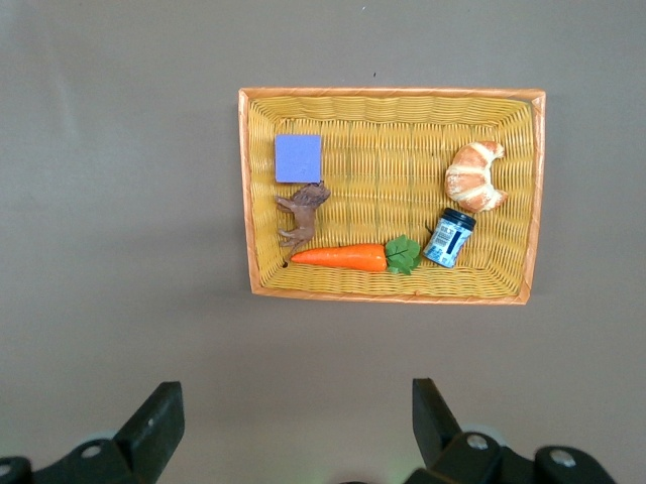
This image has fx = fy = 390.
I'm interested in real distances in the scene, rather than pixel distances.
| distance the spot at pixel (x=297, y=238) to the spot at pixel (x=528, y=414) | 481 millimeters |
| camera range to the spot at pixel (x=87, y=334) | 660 millimeters |
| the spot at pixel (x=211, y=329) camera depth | 645 millimeters |
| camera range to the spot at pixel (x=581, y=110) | 539 millimeters |
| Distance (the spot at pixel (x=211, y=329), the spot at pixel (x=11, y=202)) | 379 millimeters |
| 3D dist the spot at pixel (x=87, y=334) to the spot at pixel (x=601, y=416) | 867 millimeters |
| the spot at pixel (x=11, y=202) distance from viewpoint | 621 millimeters |
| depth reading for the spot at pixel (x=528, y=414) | 640 millimeters |
